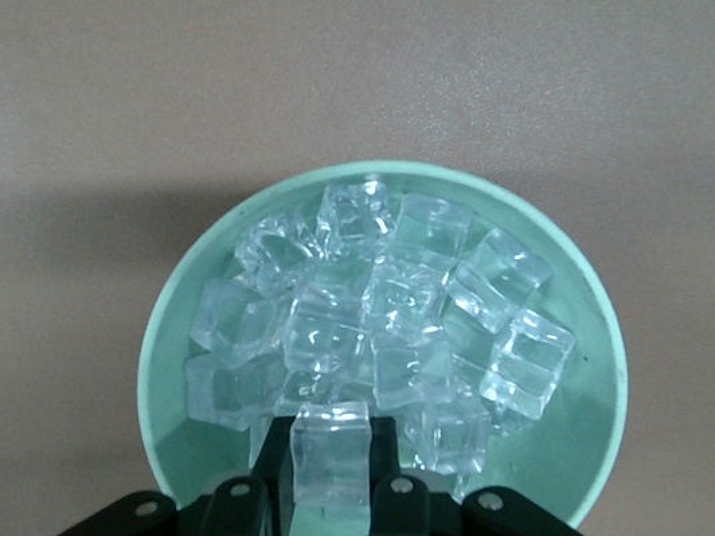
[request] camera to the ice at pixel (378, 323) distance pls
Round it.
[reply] about 16 cm
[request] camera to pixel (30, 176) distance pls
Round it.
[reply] about 19 cm
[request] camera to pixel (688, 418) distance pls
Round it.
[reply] about 20 cm
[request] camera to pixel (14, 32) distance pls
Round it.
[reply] about 18 cm
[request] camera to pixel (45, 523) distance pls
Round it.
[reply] about 21 cm
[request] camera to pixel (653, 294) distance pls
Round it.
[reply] about 19 cm
